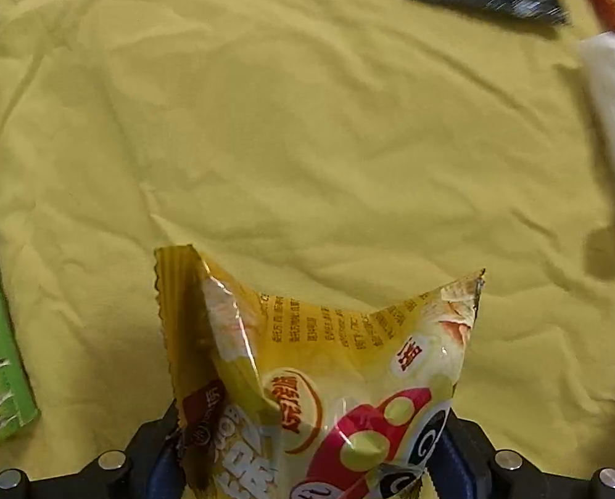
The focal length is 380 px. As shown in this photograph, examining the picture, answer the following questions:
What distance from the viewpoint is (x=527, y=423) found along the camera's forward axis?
0.388 feet

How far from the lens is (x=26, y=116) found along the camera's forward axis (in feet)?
0.421

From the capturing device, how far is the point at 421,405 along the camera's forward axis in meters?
0.077

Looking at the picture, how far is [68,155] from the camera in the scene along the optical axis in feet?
0.419

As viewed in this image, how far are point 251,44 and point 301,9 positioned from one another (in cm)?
2.5

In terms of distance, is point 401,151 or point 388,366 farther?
point 401,151

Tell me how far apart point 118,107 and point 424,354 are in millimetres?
136

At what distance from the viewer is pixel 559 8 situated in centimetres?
12.5

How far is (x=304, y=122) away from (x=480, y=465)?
0.115m

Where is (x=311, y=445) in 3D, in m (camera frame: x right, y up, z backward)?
(0.001, -0.041, -0.072)

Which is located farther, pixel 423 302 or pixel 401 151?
pixel 401 151

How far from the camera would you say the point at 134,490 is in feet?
0.213

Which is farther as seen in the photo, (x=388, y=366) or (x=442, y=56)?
(x=442, y=56)

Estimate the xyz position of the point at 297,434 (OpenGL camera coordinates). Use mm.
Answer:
(-2, -38, -72)

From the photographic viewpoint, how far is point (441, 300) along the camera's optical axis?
86 mm

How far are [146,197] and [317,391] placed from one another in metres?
0.091

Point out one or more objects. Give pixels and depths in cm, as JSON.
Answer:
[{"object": "desk", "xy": [306, 125], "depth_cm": 12.5}]

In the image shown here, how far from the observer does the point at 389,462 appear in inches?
3.02
